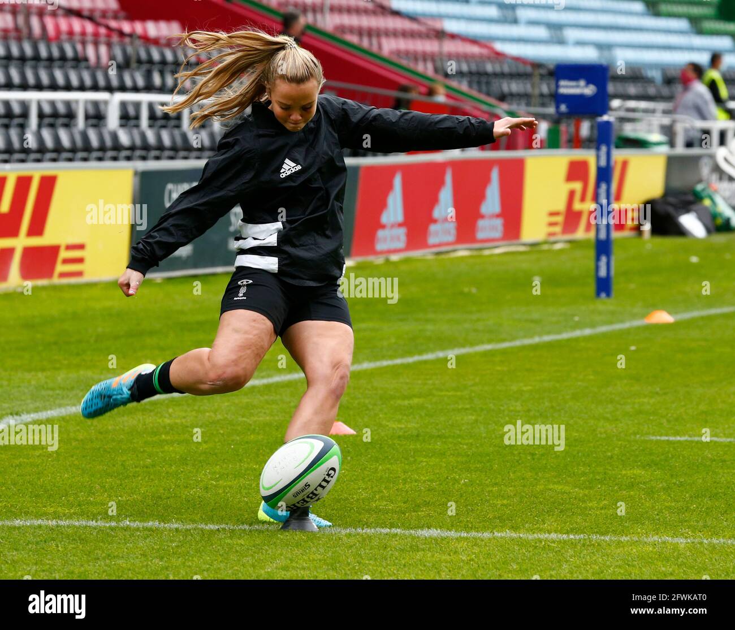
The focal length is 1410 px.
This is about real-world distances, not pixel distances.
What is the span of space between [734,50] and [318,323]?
34140mm

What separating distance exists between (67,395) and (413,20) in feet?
65.2

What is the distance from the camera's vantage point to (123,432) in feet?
24.9

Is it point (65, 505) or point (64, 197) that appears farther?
point (64, 197)

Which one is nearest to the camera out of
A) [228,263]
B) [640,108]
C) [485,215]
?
[228,263]

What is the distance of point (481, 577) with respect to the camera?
466 cm

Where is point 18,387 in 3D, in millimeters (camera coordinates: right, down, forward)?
(-2217, 458, 8961)

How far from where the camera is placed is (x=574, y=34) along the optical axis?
105 ft

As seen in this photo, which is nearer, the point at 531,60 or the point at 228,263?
the point at 228,263

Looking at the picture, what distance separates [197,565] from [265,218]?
1.40 meters

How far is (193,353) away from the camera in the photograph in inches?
213

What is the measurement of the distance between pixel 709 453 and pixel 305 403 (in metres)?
2.53

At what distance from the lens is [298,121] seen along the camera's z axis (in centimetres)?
533

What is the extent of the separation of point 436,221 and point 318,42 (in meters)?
8.06

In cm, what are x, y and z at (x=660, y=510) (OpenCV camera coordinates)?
(121, 80, 580)

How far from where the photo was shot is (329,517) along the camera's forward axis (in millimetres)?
5668

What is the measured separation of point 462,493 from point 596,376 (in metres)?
3.63

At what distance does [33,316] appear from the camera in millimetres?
11844

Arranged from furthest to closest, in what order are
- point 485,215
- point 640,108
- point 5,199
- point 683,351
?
point 640,108, point 485,215, point 5,199, point 683,351

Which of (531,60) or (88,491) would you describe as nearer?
(88,491)

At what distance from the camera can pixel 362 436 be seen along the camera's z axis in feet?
24.6

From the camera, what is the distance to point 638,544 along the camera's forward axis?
518cm

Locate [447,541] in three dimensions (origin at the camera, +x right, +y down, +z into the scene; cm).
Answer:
(29, 83, 520)
